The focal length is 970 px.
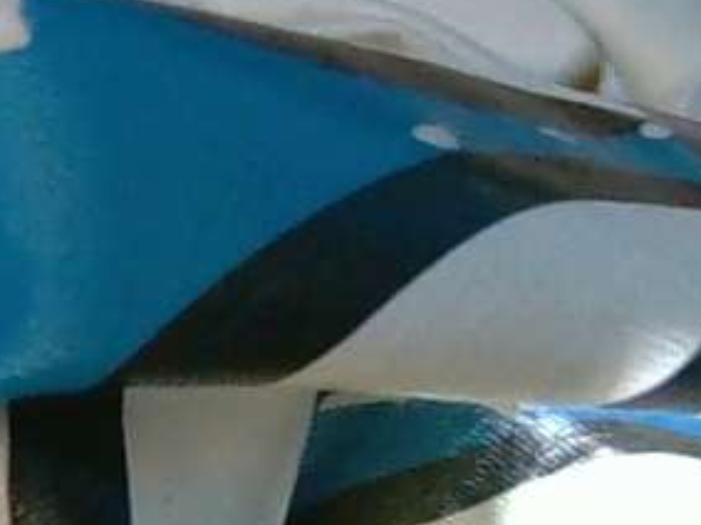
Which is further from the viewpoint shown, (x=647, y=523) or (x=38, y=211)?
(x=647, y=523)

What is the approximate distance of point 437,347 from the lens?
6.9 centimetres

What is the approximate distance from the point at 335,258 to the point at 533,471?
42 millimetres

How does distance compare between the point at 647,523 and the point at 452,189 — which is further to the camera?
the point at 647,523

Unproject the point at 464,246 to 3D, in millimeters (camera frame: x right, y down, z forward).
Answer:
(8, -1, 71)

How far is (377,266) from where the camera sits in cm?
6.7

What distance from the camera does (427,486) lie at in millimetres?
97

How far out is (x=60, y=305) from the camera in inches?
2.32

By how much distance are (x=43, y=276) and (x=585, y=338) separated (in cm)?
4.0

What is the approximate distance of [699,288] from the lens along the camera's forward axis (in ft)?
0.27

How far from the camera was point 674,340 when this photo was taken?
0.08 meters

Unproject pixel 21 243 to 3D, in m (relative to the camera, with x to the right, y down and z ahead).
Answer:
(-0.021, -0.001, 0.059)

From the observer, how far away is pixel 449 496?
0.321 ft

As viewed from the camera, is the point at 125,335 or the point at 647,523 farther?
the point at 647,523

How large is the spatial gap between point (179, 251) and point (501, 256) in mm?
24

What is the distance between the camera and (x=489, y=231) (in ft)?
0.24

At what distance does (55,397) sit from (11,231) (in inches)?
0.45

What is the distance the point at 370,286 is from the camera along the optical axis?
67 millimetres

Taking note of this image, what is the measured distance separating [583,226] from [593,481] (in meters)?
0.03

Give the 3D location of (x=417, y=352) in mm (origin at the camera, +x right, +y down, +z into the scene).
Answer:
(4, 6, 69)

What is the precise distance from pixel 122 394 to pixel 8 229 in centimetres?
1.4
